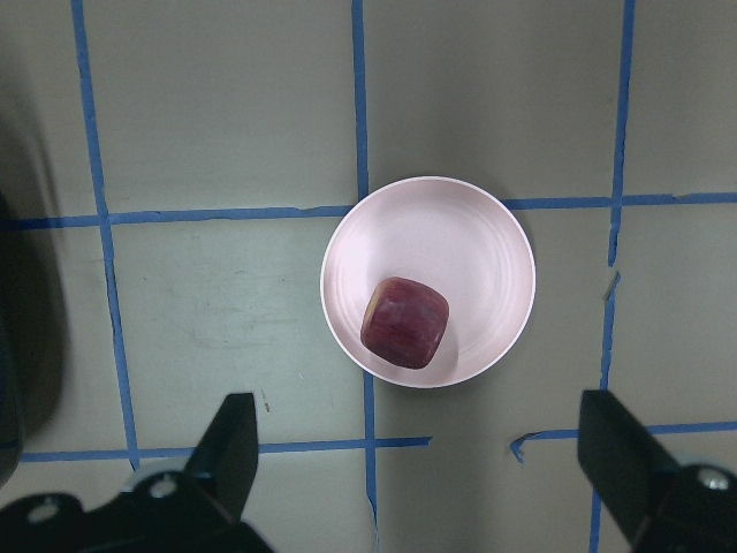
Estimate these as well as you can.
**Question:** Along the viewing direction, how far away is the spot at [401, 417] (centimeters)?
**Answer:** It's about 54.5 centimeters away.

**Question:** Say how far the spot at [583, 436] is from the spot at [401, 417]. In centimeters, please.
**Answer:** Estimated: 41.7 centimeters.

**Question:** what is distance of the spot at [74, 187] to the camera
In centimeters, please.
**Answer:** About 48.6 centimeters from the camera.

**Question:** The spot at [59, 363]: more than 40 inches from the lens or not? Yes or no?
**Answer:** no

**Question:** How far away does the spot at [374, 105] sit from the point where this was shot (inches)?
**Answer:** Roughly 19.0 inches.

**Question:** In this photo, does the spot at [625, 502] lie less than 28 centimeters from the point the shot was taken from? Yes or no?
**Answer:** yes

